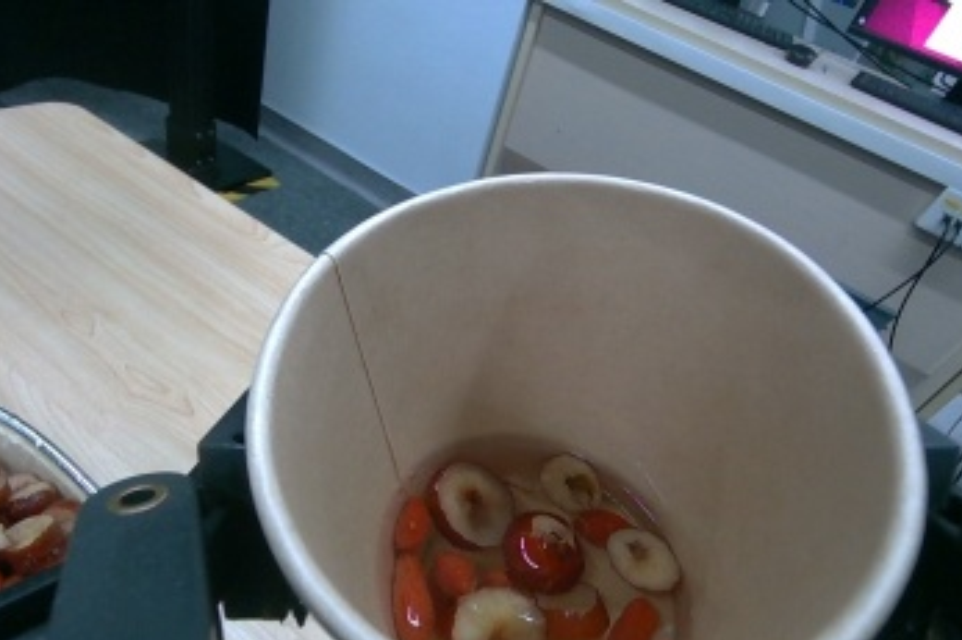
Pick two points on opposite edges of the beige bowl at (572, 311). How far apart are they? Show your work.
Actual span: about 7.6 cm
Edge pixels: (251, 416), (913, 422)
Span in the image = sqrt((913 - 251)^2 + (422 - 416)^2) = 662 px
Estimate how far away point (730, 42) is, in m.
1.270
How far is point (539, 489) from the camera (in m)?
0.143
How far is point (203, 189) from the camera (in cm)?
56.6
